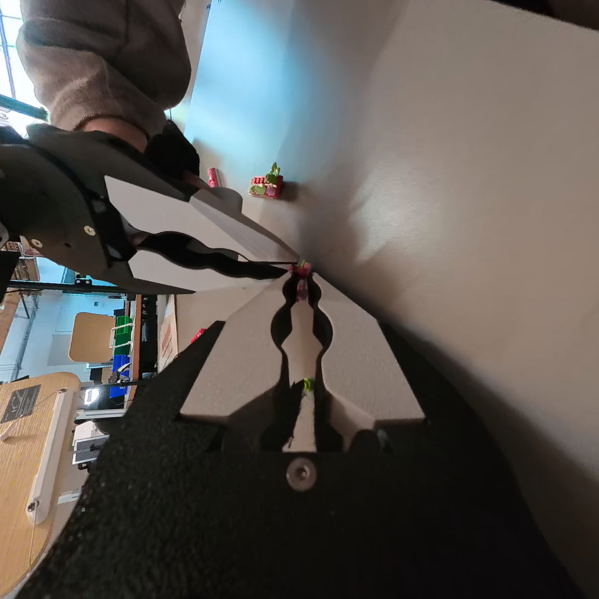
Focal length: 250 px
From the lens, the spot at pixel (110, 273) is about 16 centimetres away.
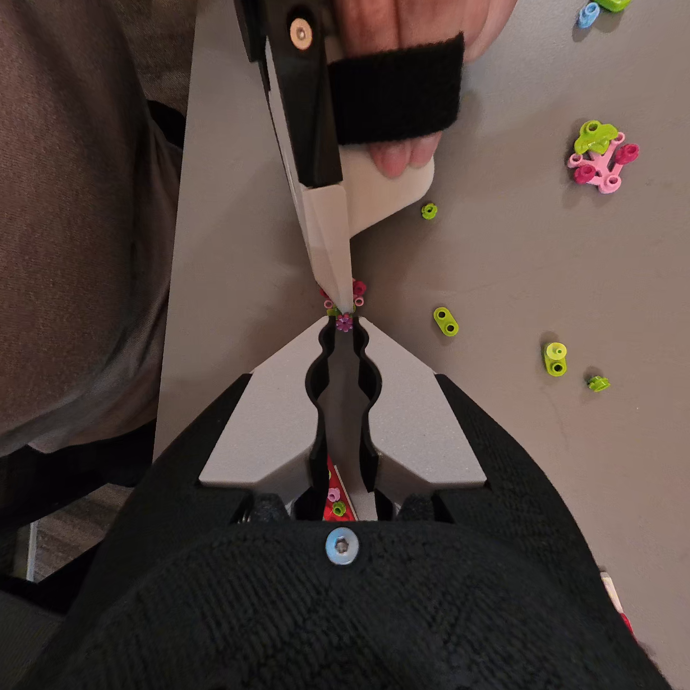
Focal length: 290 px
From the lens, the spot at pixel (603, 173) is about 13 centimetres away.
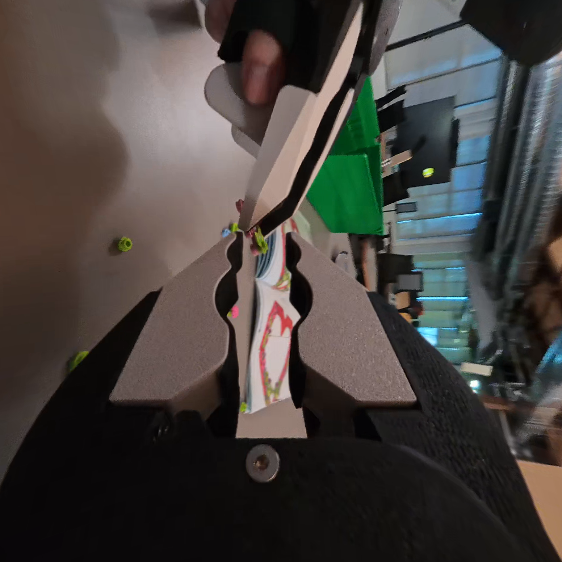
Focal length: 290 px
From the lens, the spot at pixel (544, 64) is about 388 centimetres away.
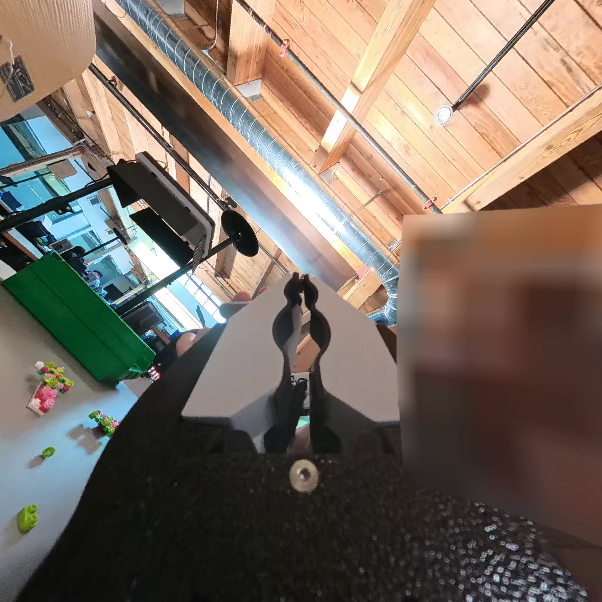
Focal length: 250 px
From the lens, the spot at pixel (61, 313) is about 50 centimetres away.
